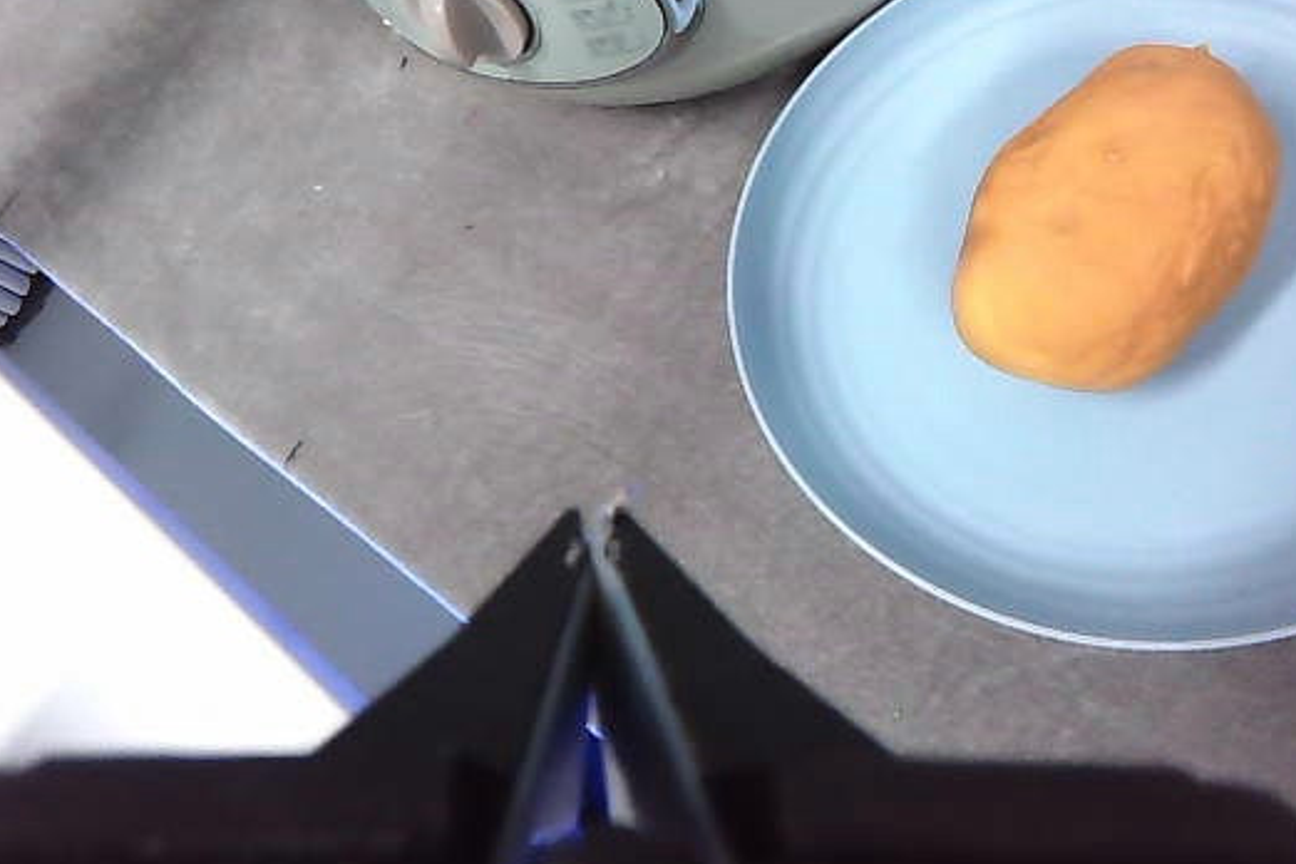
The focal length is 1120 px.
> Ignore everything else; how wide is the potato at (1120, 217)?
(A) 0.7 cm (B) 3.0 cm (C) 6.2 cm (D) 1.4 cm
(C)
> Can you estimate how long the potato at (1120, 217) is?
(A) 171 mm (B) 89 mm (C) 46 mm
(B)
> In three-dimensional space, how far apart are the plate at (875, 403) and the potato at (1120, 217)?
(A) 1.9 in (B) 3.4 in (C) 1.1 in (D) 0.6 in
(B)
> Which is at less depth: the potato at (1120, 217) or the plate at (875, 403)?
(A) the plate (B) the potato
(B)
